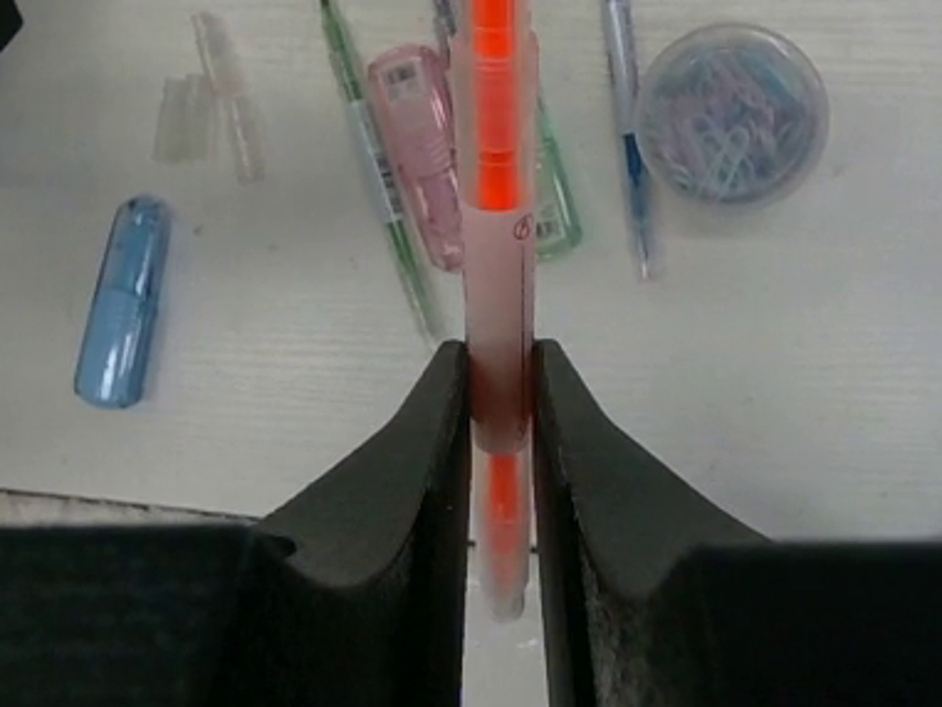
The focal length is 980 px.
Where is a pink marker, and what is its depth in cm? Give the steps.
Location: (421, 149)
Endpoints: (401, 45), (433, 265)
Apparent span = sqrt((433 - 401)^2 + (265 - 45)^2) = 222 px
Physical span ≈ 8.4 cm
Depth = focal length * physical span / apparent span = 980 * 8.4 / 222 = 37.1 cm
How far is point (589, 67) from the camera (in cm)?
36.3
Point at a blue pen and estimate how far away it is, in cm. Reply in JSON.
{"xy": [621, 65], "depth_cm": 35.6}
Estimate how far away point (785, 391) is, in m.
0.35
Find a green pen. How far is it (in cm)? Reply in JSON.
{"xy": [374, 166], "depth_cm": 37.3}
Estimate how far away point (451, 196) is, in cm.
36.6
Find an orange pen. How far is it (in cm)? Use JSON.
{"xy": [498, 166], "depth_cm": 12.0}
